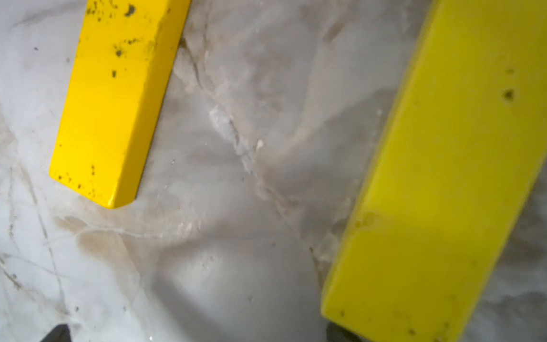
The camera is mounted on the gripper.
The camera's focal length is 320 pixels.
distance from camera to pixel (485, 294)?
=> Depth: 9.9 cm.
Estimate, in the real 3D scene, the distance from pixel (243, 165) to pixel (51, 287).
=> Around 10.0 cm.
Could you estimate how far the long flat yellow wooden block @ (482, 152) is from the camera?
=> About 8.3 cm.
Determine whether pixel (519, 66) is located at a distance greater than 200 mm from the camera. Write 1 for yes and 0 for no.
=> 0
